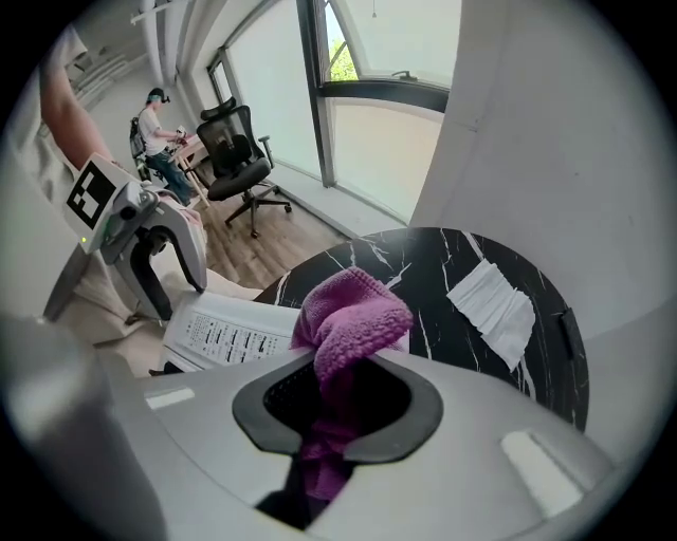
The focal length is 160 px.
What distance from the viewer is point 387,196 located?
3.780 feet

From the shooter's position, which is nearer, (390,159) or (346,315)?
(346,315)

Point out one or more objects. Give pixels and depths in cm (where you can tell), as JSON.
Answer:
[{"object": "purple cloth", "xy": [354, 317]}, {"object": "marbled table", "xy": [455, 354], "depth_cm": 17.4}]

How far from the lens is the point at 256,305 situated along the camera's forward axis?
0.146m

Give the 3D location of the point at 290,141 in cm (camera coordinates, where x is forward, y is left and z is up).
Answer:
(144.5, 56.0, 139.7)

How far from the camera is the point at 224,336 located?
125 mm

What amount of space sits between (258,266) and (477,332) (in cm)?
132.6

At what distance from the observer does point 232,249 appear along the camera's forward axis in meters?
1.296

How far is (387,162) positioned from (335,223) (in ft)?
1.968

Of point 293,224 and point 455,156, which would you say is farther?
point 293,224

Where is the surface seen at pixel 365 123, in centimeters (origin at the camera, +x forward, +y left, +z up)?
(82.1, -15.7, 94.0)

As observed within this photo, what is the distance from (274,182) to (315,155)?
0.589 m

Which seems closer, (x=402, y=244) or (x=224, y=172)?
(x=402, y=244)

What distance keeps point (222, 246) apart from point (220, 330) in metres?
1.599

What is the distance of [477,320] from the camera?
0.188m

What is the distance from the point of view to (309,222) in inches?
54.35

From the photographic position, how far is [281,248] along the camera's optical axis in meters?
1.258

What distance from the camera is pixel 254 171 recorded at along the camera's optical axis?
1.054 metres
